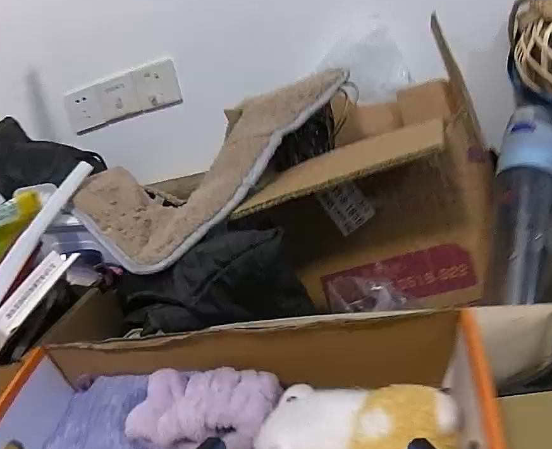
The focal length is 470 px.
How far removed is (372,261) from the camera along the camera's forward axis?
1.503 feet

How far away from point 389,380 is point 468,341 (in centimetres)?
7.3

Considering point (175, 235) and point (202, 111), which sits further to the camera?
point (202, 111)

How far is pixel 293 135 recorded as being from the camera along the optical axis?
0.508 meters

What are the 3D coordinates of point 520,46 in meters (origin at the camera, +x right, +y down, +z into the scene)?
(0.349, -0.289, 0.607)

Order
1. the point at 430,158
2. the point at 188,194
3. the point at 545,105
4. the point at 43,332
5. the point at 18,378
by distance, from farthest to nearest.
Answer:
1. the point at 188,194
2. the point at 545,105
3. the point at 430,158
4. the point at 43,332
5. the point at 18,378

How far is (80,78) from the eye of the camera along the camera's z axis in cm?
87.9

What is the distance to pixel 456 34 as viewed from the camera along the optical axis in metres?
0.706

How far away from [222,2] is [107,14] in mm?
232

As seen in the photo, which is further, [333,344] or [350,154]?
[350,154]

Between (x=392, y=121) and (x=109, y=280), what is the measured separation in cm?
44.6

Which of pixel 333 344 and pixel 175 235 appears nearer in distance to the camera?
pixel 333 344

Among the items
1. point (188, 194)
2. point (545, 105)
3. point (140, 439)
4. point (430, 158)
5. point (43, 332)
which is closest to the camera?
point (140, 439)

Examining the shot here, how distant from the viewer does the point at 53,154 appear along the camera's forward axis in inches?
29.12

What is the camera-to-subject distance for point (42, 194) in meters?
0.530

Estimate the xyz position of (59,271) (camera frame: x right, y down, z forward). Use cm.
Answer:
(-18.7, 3.2, 37.6)

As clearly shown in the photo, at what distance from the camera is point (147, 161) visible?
3.052ft

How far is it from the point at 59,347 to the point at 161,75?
633 millimetres

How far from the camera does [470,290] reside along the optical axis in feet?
1.360

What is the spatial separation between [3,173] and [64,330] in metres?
0.471

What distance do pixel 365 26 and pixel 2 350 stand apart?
0.689m

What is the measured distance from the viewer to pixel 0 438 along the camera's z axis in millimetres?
273

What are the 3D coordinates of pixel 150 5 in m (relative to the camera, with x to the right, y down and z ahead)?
(-0.233, -0.418, 0.791)
